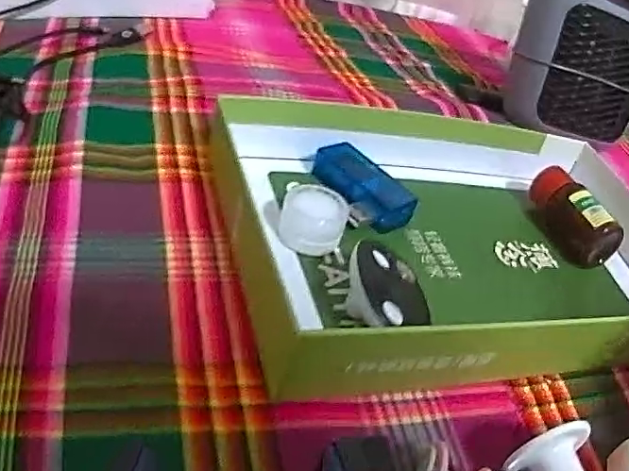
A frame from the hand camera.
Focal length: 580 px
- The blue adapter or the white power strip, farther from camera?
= white power strip
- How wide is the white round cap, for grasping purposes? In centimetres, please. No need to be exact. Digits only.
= 3
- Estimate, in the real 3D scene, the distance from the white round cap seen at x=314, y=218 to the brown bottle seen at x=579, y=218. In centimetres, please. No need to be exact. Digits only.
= 15
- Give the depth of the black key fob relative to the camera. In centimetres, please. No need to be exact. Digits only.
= 20
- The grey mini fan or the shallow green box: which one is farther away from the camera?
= grey mini fan
